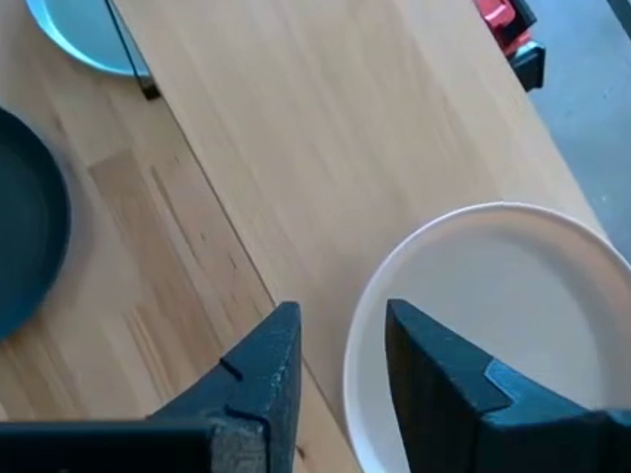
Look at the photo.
Prompt: Current distance from fingertips to the off-white plate at x=505, y=269? Use cm. No need to be exact.
Response: 20 cm

